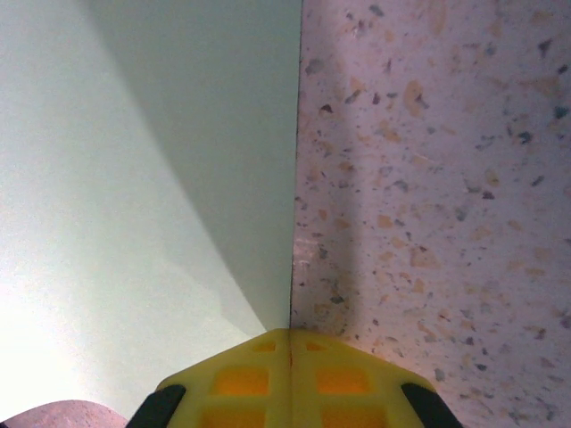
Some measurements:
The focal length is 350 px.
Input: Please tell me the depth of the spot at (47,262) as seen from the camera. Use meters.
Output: 0.145 m
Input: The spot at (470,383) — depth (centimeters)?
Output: 7.1 cm
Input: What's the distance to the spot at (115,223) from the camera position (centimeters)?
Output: 11.4 cm
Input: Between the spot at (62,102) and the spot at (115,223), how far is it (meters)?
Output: 0.040 m
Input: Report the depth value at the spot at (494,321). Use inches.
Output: 2.5 in
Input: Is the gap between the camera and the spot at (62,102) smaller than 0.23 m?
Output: Yes
